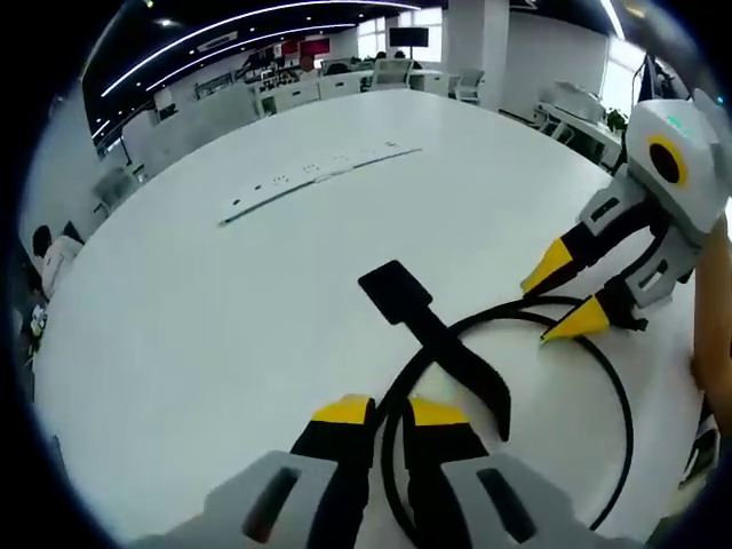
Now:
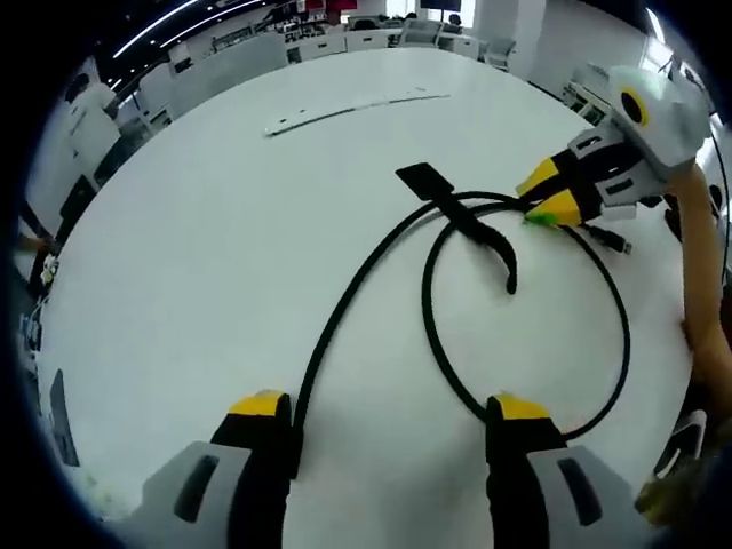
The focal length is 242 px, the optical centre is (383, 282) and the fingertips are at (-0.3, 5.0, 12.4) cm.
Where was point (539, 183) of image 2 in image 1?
[548, 275]
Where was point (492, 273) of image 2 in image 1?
[480, 417]
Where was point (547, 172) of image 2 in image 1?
[558, 260]
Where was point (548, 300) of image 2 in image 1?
[547, 430]
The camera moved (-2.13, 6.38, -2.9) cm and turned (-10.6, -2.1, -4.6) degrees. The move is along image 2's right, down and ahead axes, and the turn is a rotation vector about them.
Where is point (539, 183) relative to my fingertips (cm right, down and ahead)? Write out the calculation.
In image 1: (548, 275)
Lens distortion: too large to triangulate
Estimated depth ~ 15.7 cm
Right of the camera ~ 12.9 cm
Down from the camera ~ -8.2 cm
Offset = (right, down, depth) - fingertips = (12.9, -8.2, 15.7) - (-0.3, 5.0, 12.4) = (13.2, -13.2, 3.3) cm
Between the fingers? no
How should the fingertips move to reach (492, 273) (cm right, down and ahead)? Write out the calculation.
In image 1: (480, 417)
Lens distortion: too large to triangulate
Estimated depth ~ 15.3 cm
Right of the camera ~ 7.4 cm
Down from the camera ~ -0.6 cm
Offset = (right, down, depth) - fingertips = (7.4, -0.6, 15.3) - (-0.3, 5.0, 12.4) = (7.7, -5.6, 2.9) cm
Between the fingers? no
